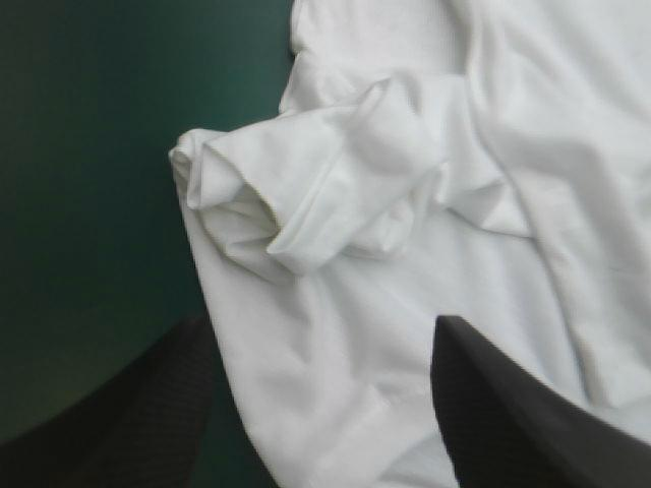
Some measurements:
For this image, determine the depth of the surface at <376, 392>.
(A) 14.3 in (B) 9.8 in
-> (B) 9.8 in
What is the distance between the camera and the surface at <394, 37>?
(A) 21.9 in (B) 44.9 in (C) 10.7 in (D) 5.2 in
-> (C) 10.7 in
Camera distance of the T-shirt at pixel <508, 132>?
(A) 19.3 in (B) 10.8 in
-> (B) 10.8 in
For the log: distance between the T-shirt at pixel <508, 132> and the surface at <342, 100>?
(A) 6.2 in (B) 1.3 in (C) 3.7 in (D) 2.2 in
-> (C) 3.7 in
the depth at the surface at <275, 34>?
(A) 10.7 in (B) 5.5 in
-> (A) 10.7 in
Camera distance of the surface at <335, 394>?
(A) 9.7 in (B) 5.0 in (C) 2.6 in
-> (A) 9.7 in
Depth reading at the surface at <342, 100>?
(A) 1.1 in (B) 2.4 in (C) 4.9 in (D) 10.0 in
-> (D) 10.0 in
